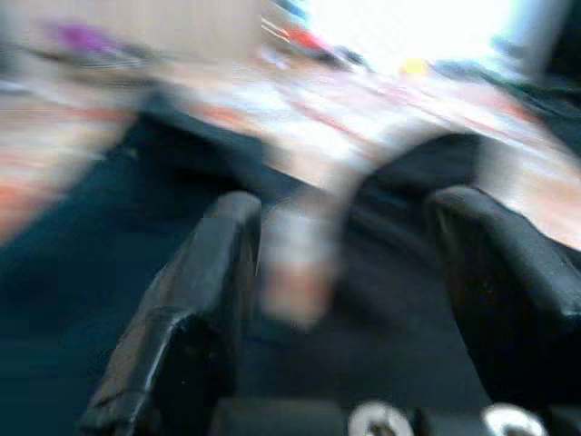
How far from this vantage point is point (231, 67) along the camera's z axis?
2.515ft

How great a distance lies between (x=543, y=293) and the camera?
5.8 cm

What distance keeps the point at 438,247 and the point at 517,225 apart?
0.027 metres

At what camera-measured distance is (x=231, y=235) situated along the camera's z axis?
0.070 meters

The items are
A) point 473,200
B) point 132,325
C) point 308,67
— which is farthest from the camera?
point 308,67

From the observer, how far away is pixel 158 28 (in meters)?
0.872

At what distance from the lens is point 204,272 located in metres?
0.061

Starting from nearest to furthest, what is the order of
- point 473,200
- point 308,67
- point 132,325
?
1. point 132,325
2. point 473,200
3. point 308,67

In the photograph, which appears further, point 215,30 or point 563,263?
point 215,30

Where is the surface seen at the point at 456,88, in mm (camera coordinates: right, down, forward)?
(385, -286, 852)

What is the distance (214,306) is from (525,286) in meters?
0.051

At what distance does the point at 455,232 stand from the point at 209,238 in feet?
0.183

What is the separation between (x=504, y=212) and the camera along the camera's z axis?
7.5cm

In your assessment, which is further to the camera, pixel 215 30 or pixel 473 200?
pixel 215 30

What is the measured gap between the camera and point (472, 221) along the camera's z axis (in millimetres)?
76

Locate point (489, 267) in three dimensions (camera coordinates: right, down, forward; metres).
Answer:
(0.038, 0.011, 0.070)

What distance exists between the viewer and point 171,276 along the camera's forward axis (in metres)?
0.061

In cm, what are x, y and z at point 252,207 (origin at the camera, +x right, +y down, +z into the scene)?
(-0.9, -0.1, 8.5)

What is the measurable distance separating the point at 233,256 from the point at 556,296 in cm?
5.3

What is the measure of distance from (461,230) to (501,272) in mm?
16

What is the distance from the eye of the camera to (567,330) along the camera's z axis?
0.055 metres
